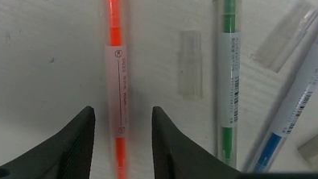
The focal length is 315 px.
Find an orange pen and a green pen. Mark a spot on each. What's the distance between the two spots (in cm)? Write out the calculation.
Orange pen: pixel (117, 68), depth ≈ 15.3 cm
Green pen: pixel (228, 44), depth ≈ 14.4 cm
Offset across the image ≈ 5.3 cm
Depth offset = 15.3 - 14.4 = 0.9 cm
Straight-line distance = √(offset across the image² + depth offset²) = √(5.3² + 0.9²) = 5.4 cm
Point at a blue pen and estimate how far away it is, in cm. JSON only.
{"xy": [305, 79], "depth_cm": 15.0}
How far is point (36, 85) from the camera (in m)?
0.160
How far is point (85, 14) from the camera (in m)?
0.146
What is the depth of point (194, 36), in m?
0.148
